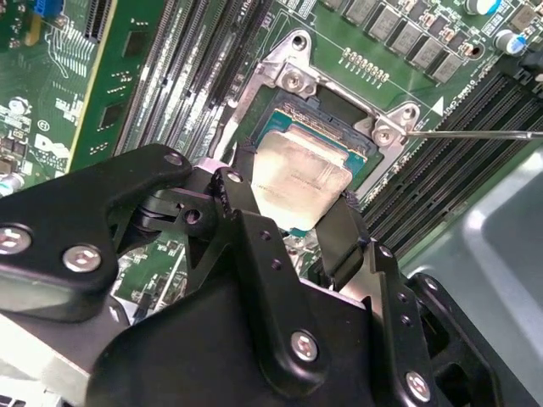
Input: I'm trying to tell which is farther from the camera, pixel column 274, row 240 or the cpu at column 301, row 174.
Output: Looks like the cpu at column 301, row 174.
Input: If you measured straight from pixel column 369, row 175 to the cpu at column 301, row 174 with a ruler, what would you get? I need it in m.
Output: It comes to 0.040 m.
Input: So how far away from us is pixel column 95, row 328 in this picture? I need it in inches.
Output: Pixel column 95, row 328 sits about 2.3 in away.
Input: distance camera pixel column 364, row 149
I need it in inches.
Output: Somewhere near 5.9 in.
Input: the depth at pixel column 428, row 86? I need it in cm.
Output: Depth: 13.8 cm.
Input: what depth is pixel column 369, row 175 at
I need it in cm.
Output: Depth: 16.2 cm.
